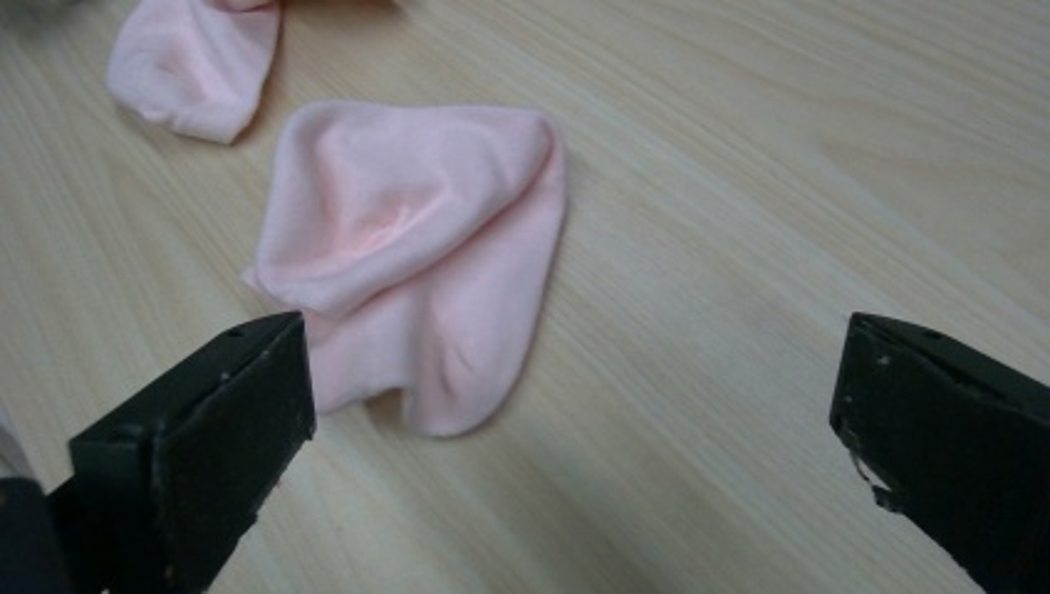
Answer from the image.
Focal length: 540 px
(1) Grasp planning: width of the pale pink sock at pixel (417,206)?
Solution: approximately 3.7 inches
